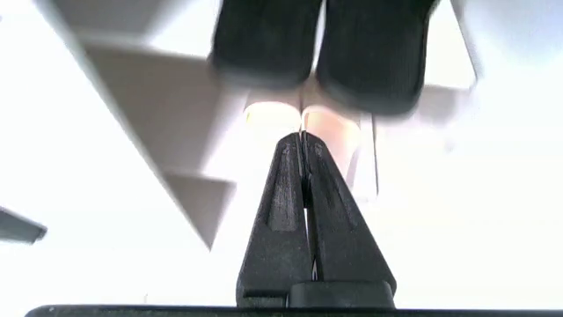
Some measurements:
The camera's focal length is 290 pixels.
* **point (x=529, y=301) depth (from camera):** 64.2 centimeters
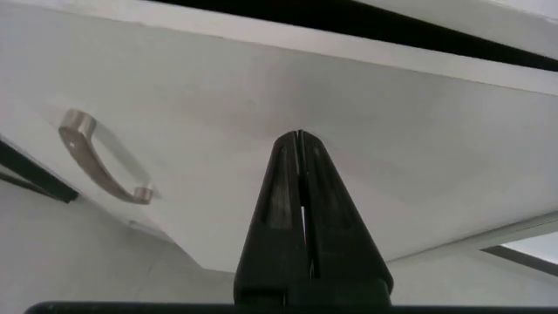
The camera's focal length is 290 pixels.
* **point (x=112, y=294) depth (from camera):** 73.2 centimeters
